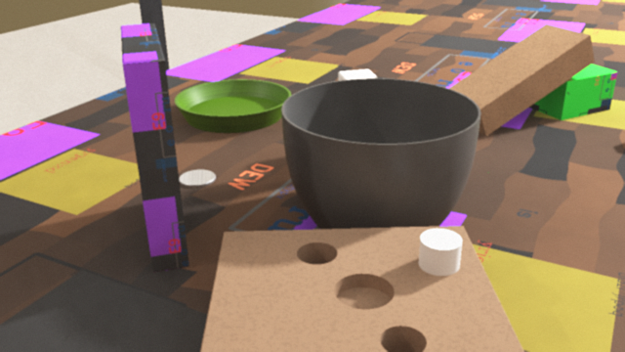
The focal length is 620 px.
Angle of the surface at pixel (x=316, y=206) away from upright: 18 degrees
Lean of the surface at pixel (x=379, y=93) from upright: 1 degree
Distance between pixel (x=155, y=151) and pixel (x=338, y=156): 8.8 centimeters
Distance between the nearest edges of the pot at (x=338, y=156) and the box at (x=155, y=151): 6.0 centimeters
